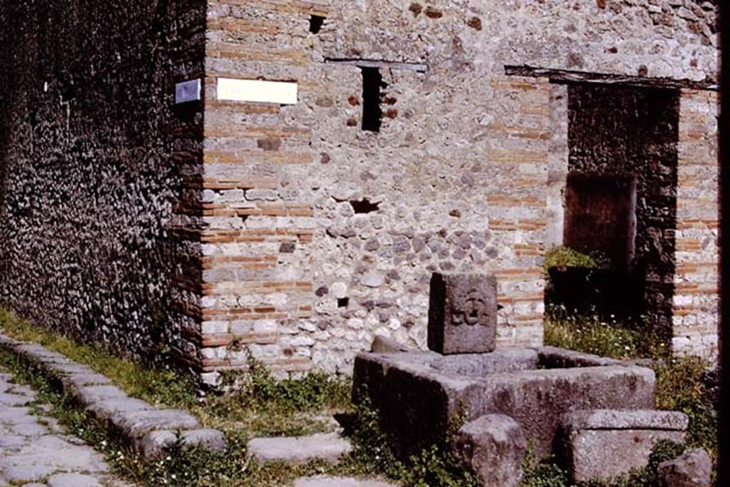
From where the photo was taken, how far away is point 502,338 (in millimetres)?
8797

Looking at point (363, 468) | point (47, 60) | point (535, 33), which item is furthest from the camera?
point (47, 60)

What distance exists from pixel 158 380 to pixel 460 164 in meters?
3.20

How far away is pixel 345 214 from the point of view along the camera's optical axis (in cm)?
816

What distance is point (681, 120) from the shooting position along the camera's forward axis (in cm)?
982

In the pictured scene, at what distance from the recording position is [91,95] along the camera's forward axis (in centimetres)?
1027

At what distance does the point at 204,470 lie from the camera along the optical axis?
575cm

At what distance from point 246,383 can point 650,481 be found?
10.6ft

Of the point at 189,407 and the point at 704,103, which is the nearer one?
the point at 189,407

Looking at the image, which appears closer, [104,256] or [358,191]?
[358,191]

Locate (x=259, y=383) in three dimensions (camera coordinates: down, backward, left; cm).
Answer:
(110, -755, 82)

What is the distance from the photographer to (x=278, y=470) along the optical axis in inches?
233

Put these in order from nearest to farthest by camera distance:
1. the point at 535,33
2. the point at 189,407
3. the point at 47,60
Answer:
1. the point at 189,407
2. the point at 535,33
3. the point at 47,60

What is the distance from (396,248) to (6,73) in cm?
777

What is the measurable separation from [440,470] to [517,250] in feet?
12.0

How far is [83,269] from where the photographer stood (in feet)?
33.8

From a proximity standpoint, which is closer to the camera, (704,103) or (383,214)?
(383,214)

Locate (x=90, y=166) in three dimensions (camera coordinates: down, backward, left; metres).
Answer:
(-0.81, -10.24, 2.91)

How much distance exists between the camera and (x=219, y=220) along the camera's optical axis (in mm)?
7543

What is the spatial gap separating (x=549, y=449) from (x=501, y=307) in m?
2.86

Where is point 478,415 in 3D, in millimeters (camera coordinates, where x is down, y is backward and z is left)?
(1011, -5699, -669)

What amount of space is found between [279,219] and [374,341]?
1.24 meters

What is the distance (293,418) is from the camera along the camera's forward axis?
721 centimetres
